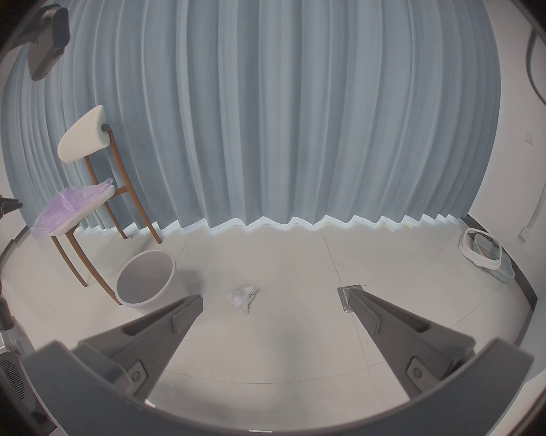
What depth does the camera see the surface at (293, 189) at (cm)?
79.7 cm

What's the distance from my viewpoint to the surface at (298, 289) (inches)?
24.0 in

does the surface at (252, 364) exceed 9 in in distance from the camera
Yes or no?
yes

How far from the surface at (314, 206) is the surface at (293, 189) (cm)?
14.8 cm

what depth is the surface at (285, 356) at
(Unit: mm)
408 mm

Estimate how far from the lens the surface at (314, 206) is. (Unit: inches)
32.9 in

